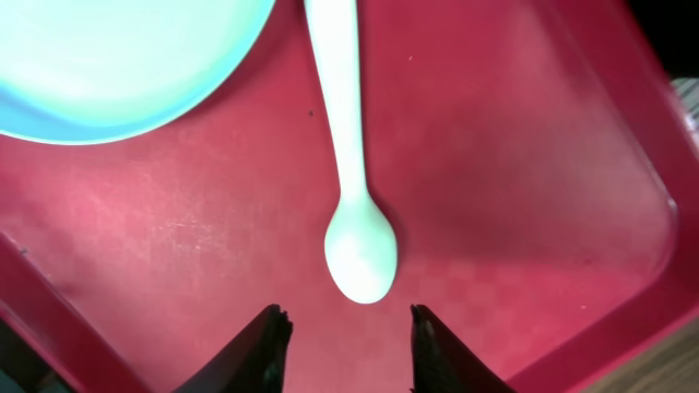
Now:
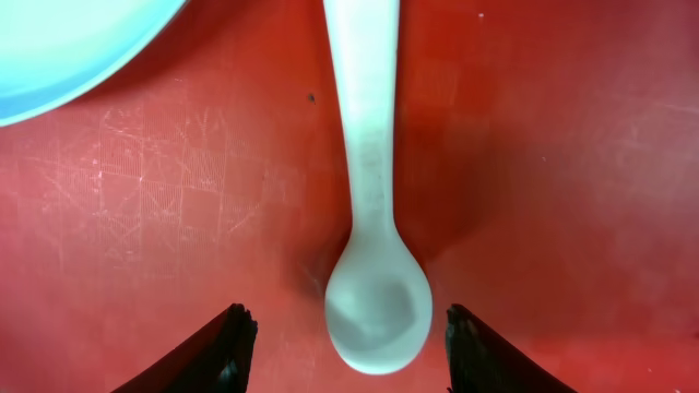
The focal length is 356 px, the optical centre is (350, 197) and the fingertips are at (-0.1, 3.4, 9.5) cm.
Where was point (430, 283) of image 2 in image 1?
[395, 228]
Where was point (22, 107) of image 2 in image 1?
[135, 129]
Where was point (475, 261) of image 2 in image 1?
[425, 208]
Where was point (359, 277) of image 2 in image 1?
[348, 233]
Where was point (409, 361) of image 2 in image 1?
[385, 293]
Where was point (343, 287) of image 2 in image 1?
[338, 241]
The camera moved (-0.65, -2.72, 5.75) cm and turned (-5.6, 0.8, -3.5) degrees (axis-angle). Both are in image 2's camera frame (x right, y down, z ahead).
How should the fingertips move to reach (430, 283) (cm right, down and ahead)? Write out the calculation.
In image 1: (395, 228)
Lens distortion: small
With the camera's turn undone = (395, 228) rotated by (5.6, -0.8, 3.5) degrees = (389, 196)
Shift in y = 196 − 283 = -87 px
Pixels from centre = 196 − 197 = -1 px
Depth = (focal length × move down − pixels from centre × move ahead) / shift = (356 × (-2.72) − (-1) × 5.75) / (-87) = (-968.32 − (-5.75)) / (-87) = -962.57 / (-87) = 11.1 cm
Right of the camera = (x − centre x) × depth / focal length = (430 − 350) × 11.1 / 356 = 2.5 cm
Down from the camera = (y − centre y) × depth / focal length = (283 − 197) × 11.1 / 356 = 2.7 cm
Offset = (right, down, depth) − fingertips = (2.5, 2.7, 11.1) − (-0.1, 3.4, 9.5) = (2.6, -0.7, 1.6) cm
Between the fingers? no
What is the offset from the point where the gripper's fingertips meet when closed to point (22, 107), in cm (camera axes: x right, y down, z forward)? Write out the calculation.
In image 1: (135, 129)
Lens distortion: small
With the camera's turn undone = (135, 129) rotated by (5.6, -0.8, 3.5) degrees = (128, 78)
Shift in x = 128 − 22 = 106 px
Pixels from centre = 128 − 350 = -222 px
Depth = (focal length × move right − pixels from centre × move ahead) / shift = (356 × (-0.65) − (-222) × 5.75) / 106 = (-231.4 − (-1276.5)) / 106 = 1045.1 / 106 = 9.9 cm
Right of the camera ≈ -9.3 cm
Down from the camera ≈ -2.5 cm
Offset = (right, down, depth) − fingertips = (-9.3, -2.5, 9.9) − (-0.1, 3.4, 9.5) = (-9.2, -5.9, 0.4) cm
Between the fingers? no
